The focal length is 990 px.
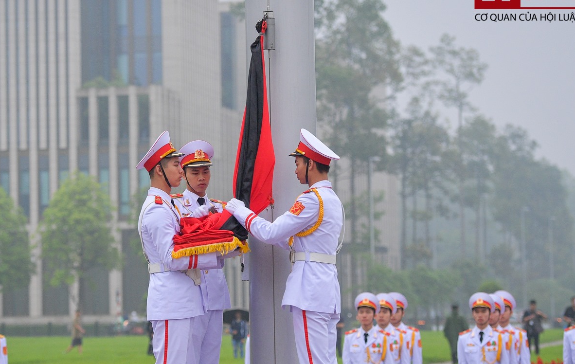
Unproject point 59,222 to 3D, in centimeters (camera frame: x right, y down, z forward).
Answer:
(-1290, 229, 5537)

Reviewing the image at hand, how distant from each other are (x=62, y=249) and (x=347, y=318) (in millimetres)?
16908

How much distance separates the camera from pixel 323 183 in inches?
261

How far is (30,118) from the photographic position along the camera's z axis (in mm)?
63644

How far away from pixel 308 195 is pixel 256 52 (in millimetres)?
1257

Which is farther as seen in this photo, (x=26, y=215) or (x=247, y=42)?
(x=26, y=215)

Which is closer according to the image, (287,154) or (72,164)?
(287,154)

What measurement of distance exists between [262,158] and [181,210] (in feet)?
2.21

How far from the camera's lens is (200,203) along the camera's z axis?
22.9ft

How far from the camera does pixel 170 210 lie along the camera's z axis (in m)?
6.64

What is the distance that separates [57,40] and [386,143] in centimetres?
2289

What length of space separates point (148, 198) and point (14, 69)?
6018 centimetres

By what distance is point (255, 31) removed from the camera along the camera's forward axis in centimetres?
733

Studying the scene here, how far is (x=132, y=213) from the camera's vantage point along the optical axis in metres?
57.1

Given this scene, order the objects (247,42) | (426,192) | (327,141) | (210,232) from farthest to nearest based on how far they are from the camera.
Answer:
(426,192)
(327,141)
(247,42)
(210,232)

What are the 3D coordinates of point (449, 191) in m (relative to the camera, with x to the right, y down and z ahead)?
(11.42, 0.71, 70.45)

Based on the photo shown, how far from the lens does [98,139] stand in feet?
209

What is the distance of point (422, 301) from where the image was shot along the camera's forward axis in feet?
192

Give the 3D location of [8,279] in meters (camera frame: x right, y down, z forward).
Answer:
(-15.65, 5.45, 54.75)

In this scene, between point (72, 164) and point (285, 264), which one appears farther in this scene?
point (72, 164)

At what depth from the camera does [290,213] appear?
21.2ft

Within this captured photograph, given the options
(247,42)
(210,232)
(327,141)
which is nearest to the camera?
(210,232)

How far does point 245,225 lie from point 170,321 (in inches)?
32.5
